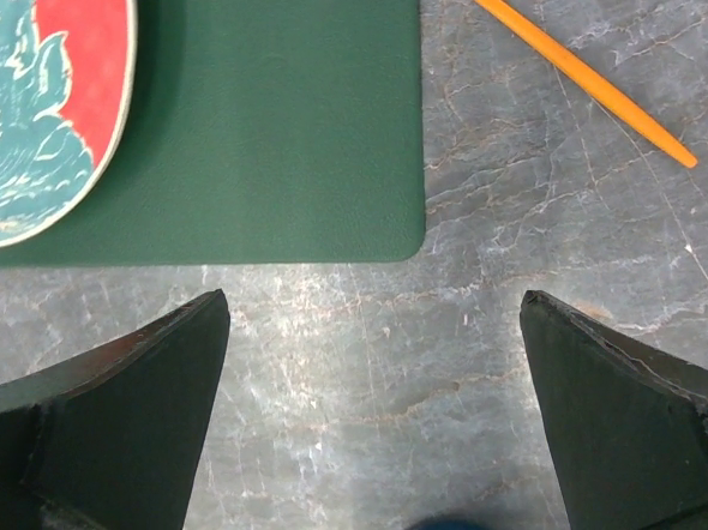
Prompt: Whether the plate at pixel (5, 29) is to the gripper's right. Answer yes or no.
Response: No

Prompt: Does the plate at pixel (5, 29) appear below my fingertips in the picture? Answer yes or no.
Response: No.

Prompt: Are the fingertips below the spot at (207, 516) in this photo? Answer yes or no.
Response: No.

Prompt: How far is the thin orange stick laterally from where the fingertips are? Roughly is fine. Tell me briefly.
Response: Around 6 cm to the right.

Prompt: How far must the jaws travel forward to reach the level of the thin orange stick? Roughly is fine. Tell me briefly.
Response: 13 cm forward.

